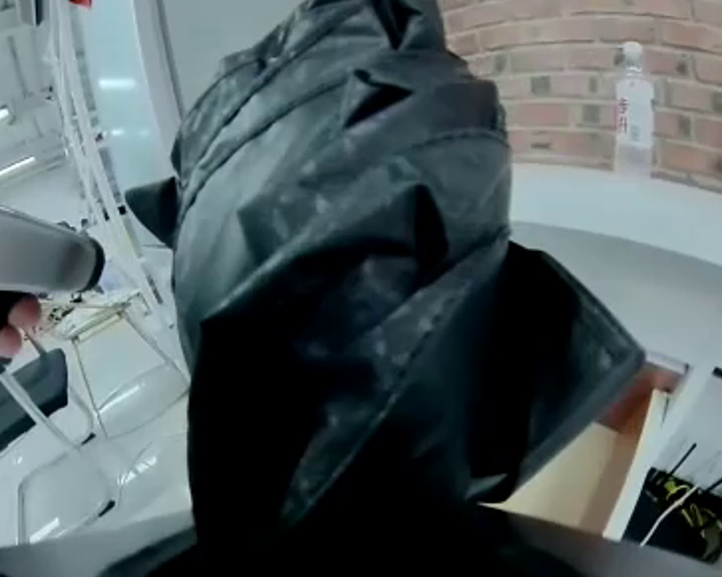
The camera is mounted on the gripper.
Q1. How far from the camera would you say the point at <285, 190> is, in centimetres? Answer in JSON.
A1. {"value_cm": 7.0}

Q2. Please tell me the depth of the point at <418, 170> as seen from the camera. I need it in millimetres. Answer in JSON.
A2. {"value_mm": 70}

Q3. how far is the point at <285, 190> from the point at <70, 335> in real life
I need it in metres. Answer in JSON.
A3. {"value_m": 1.212}

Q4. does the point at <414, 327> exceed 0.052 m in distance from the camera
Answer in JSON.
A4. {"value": true}

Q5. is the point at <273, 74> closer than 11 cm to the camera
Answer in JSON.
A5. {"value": true}

